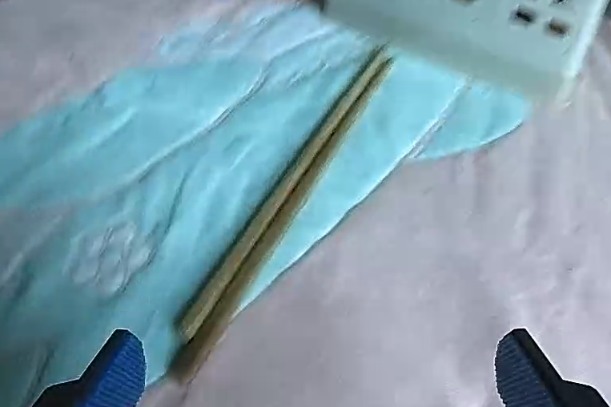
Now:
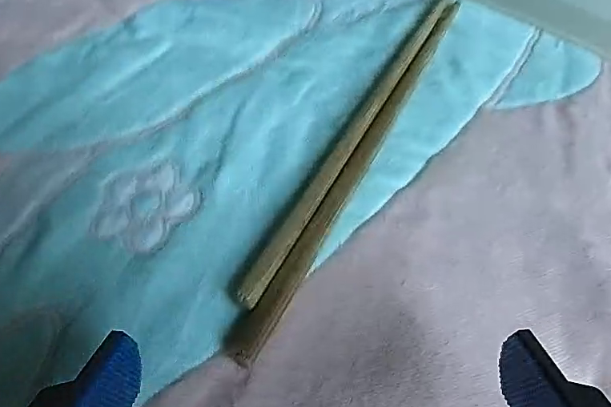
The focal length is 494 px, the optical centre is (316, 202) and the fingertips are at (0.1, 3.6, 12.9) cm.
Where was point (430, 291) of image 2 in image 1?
[337, 325]
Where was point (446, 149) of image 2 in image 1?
[364, 201]
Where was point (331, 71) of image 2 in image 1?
[269, 134]
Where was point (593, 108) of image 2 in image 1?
[513, 153]
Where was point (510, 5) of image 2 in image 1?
[444, 55]
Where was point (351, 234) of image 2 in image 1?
[274, 279]
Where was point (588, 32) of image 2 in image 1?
[517, 77]
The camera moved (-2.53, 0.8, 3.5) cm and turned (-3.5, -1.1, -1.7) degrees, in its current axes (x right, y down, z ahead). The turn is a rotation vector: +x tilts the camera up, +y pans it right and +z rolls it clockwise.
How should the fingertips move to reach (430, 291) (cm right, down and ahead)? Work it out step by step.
Match in image 1: (337, 325)
Lens distortion: small
With the camera's turn undone = (337, 325) rotated by (3.5, 1.1, 1.7) degrees = (343, 294)
Disparity in x = 343 - 430 = -87 px
Pixels from centre = 343 - 316 = 27 px
Depth = (focal length × move right - pixels from centre × move ahead) / disparity = (494 × (-2.53) - 27 × 3.5) / (-87) = (-1249.82 - 94.5) / (-87) = -1344.32 / (-87) = 15.5 cm
Right of the camera = (x - centre x) × depth / focal length = (430 - 316) × 15.5 / 494 = 3.6 cm
Down from the camera = (y - centre y) × depth / focal length = (291 - 202) × 15.5 / 494 = 2.8 cm
From the fingertips = (right, down, depth) - fingertips = (3.6, 2.8, 15.5) - (0.1, 3.6, 12.9) = (3.5, -0.8, 2.6) cm
If I closed now, would that point be between the fingertips? no
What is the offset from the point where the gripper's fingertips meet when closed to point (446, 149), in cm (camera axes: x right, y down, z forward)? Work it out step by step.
Match in image 1: (364, 201)
Lens distortion: small
With the camera's turn undone = (364, 201) rotated by (3.5, 1.1, 1.7) degrees = (374, 172)
Disparity in x = 374 - 446 = -72 px
Pixels from centre = 374 - 316 = 58 px
Depth = (focal length × move right - pixels from centre × move ahead) / disparity = (494 × (-2.53) - 58 × 3.5) / (-72) = (-1249.82 - 203) / (-72) = -1452.82 / (-72) = 20.2 cm
Right of the camera = (x - centre x) × depth / focal length = (446 - 316) × 20.2 / 494 = 5.3 cm
Down from the camera = (y - centre y) × depth / focal length = (149 - 202) × 20.2 / 494 = -2.2 cm
From the fingertips = (right, down, depth) - fingertips = (5.3, -2.2, 20.2) - (0.1, 3.6, 12.9) = (5.2, -5.8, 7.3) cm
If I closed now, would that point be between the fingertips? no
